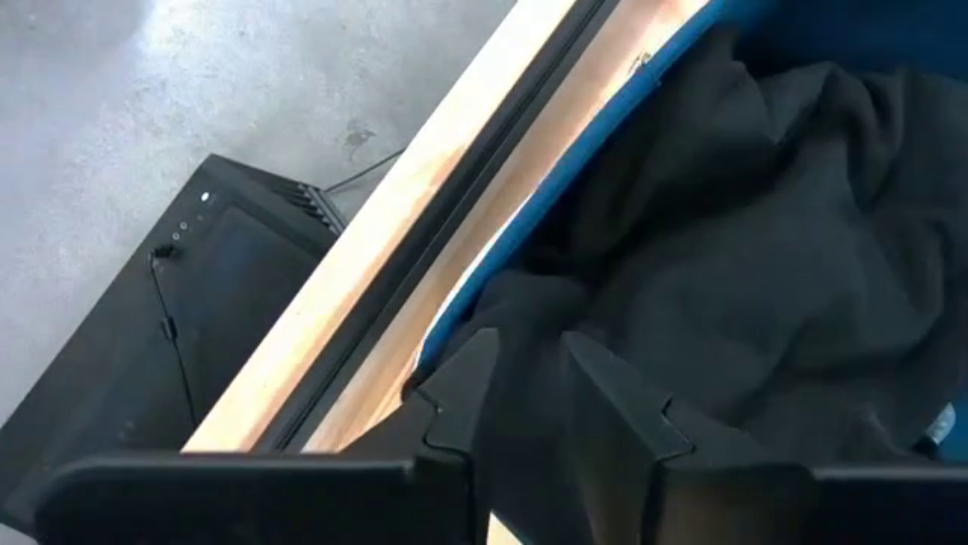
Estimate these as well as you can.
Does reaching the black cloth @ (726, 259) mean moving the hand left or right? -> Right
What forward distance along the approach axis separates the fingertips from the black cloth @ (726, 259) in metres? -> 0.06 metres
